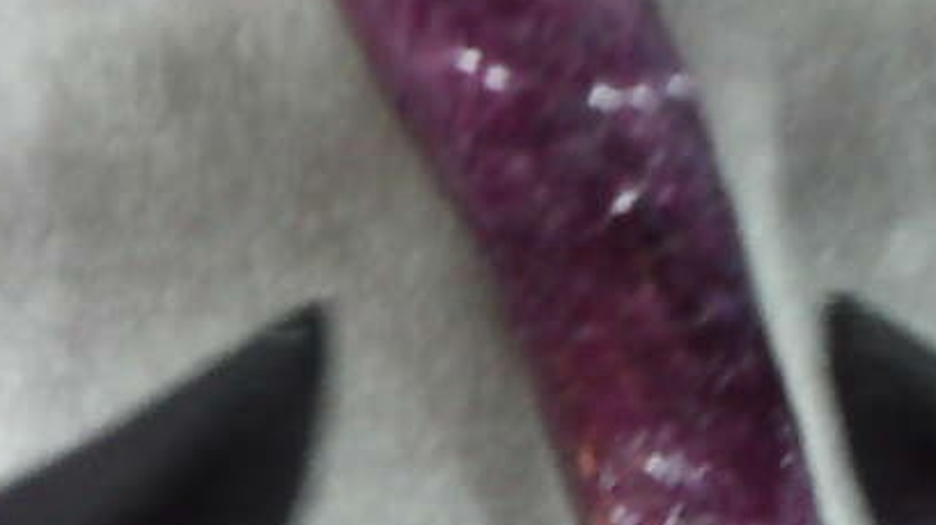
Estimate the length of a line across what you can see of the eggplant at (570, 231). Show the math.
Real span ≈ 3.3 cm
Edge pixels: (492, 267), (715, 166)
Span in pixels = sqrt((715 - 492)^2 + (267 - 166)^2) = 245 px
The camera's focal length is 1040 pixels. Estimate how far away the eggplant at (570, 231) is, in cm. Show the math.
Distance = focal length * real span / span in pixels = 1040 * 3.3 / 245 = 14.0 cm
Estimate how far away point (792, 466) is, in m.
0.137
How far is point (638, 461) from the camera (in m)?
0.131
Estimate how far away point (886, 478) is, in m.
0.110
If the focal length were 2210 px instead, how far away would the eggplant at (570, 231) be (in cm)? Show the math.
Distance = focal length * real span / span in pixels = 2210 * 3.3 / 245 = 29.8 cm
